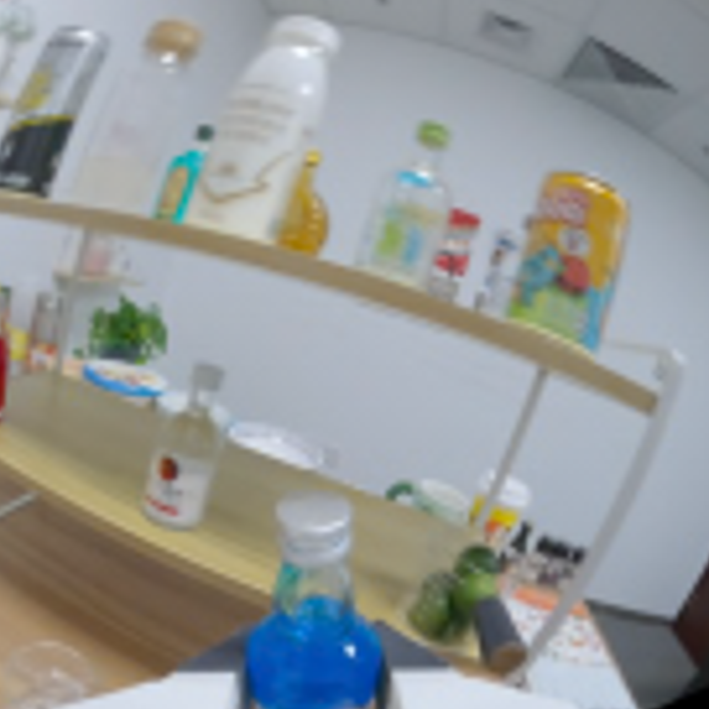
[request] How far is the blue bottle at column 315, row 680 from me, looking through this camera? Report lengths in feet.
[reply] 0.3 feet
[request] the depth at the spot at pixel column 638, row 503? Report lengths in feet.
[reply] 6.6 feet
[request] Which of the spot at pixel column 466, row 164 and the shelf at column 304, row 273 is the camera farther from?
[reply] The spot at pixel column 466, row 164
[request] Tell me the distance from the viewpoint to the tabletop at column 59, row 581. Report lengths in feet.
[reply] 1.1 feet
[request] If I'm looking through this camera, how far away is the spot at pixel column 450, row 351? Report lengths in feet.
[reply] 6.7 feet
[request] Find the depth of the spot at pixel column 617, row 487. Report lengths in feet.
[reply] 6.6 feet
